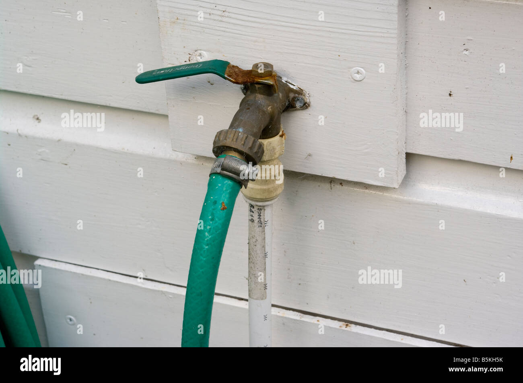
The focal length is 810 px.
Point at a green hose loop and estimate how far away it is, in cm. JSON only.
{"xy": [206, 259], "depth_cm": 49.3}
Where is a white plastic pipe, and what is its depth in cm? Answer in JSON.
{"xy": [260, 273], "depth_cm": 57.3}
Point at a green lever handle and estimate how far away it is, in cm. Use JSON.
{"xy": [213, 69], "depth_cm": 51.8}
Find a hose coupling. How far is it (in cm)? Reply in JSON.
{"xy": [235, 169], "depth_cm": 48.8}
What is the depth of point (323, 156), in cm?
55.5
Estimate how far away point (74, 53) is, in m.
0.619
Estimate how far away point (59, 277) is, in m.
0.721
